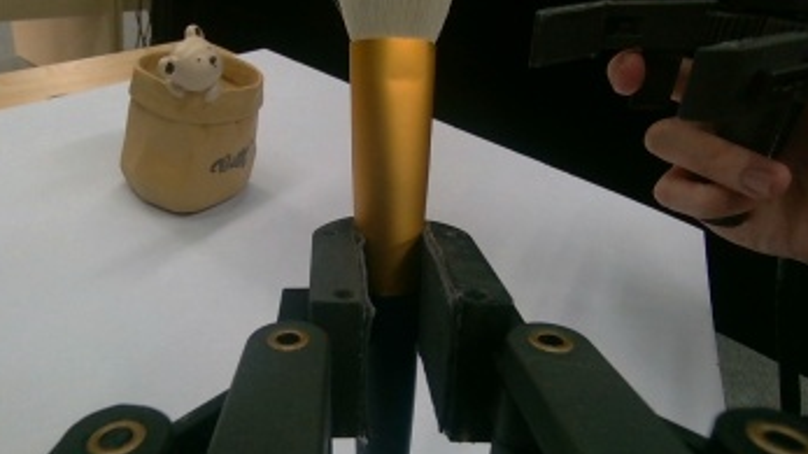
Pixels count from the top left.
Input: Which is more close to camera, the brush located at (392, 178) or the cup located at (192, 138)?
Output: the brush
